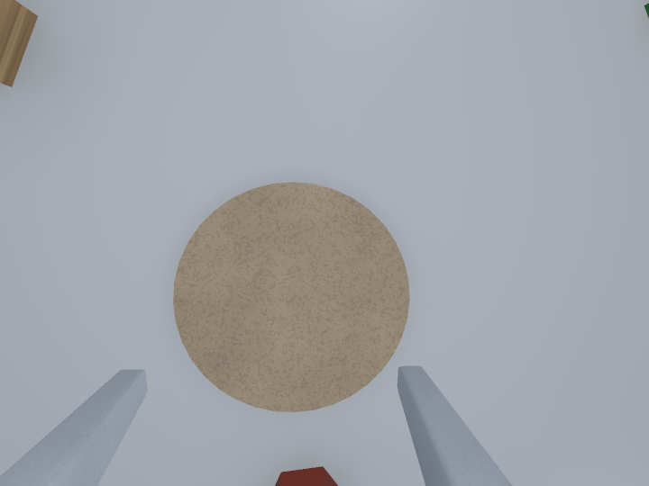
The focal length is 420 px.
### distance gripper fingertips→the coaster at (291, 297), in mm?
62

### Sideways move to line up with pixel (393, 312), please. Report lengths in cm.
4.5 to the right

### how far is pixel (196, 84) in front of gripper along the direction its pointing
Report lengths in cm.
7.8

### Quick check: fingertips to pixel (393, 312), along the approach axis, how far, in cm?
6.2

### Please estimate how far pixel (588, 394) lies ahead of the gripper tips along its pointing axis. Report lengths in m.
0.063

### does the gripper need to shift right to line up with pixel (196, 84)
No.

